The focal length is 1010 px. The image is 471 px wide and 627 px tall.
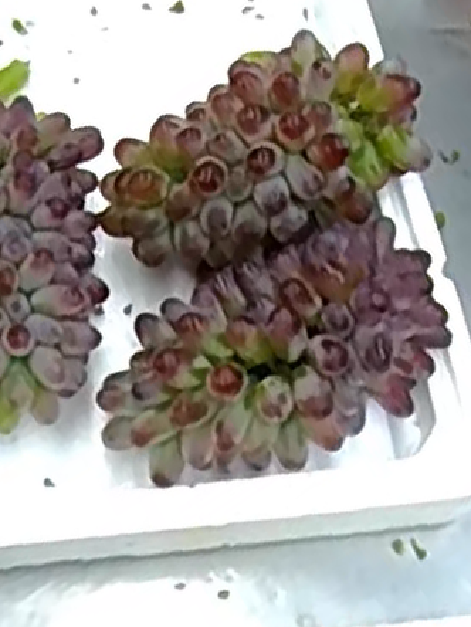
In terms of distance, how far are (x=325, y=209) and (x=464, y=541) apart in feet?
0.581

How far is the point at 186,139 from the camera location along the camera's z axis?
0.507m

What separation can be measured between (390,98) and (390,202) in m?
0.055

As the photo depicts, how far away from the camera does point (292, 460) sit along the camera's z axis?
0.483 m

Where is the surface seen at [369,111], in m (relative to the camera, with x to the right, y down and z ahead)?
(0.070, -0.107, 0.531)

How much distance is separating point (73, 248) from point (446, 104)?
0.287 metres

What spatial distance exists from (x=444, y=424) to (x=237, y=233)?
13.7cm

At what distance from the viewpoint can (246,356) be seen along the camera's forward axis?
1.518ft

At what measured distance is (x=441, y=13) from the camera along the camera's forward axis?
69.4 cm

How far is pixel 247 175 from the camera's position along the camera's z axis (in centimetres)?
49.9

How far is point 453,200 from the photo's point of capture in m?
0.615

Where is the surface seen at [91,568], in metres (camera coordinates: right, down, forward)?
(-0.070, 0.122, 0.498)

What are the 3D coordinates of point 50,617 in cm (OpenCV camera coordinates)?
(-8.9, 14.4, 49.1)

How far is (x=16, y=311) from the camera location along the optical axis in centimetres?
46.7

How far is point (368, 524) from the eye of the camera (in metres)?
0.520

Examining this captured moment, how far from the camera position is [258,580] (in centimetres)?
50.6

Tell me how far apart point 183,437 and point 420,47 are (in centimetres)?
34.5

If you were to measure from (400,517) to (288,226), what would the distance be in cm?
15.5
